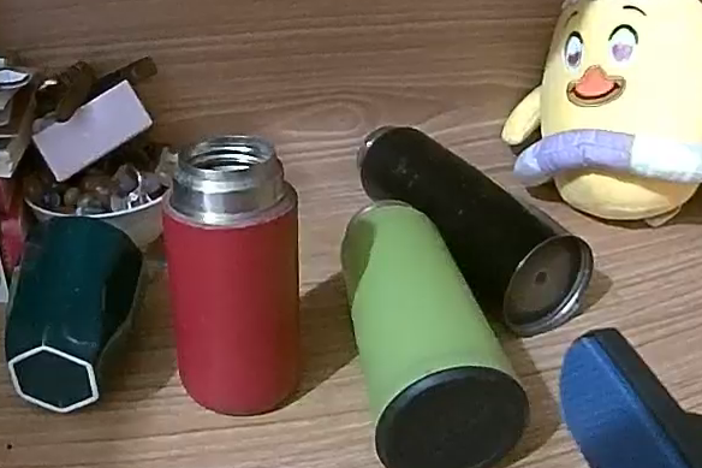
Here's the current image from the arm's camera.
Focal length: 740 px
At which pixel can you see a green flask, and how far away, in cm? If something is missing from the image, reply "can't see it".
(428, 347), 29.0 centimeters
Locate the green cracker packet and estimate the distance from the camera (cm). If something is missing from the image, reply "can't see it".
can't see it
Find the yellow plush chick and give the pixel. If something is missing from the image, reply "can't see it".
(634, 106)
Where in the image do you see the dark green cup, and how far from the camera (in cm)? If something is missing from the image, reply "can't see it".
(69, 317), 33.9 centimeters
Locate the red cup with one point. If something is missing from the image, reply "can't see it".
(231, 279)
